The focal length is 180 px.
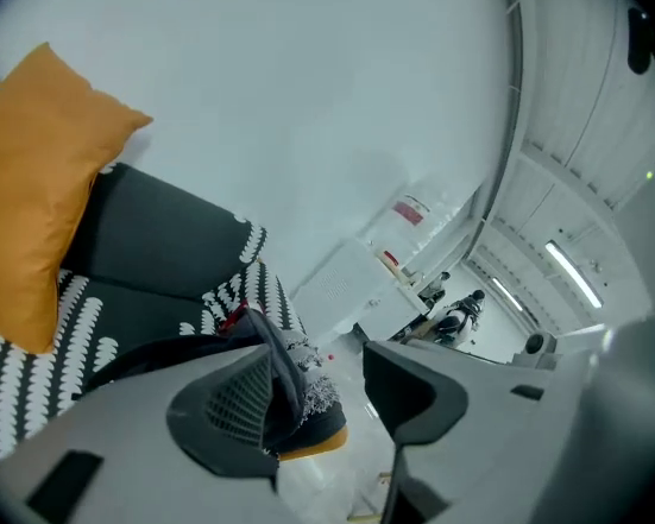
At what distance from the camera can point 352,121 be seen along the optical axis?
51.6 cm

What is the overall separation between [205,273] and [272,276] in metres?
0.22

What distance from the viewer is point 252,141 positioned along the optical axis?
1.349 feet

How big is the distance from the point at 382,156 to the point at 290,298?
87.4cm

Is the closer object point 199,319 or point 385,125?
point 199,319

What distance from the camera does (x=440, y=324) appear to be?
195.8 cm

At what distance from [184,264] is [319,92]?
2.084 feet

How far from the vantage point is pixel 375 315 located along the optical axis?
1818 mm

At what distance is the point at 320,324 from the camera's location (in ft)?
2.83

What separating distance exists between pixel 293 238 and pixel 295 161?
1.027 feet

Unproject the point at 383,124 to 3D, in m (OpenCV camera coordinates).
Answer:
(0.223, -0.530, 0.577)

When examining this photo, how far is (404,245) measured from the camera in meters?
0.80

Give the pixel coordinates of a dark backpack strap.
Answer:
(281,365)

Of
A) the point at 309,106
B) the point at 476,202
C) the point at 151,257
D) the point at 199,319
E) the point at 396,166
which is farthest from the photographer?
the point at 476,202

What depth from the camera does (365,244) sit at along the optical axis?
882 mm

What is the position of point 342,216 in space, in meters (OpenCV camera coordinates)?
(0.072, -0.208, 0.809)

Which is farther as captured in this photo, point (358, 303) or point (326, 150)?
point (358, 303)

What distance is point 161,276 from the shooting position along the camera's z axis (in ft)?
1.29
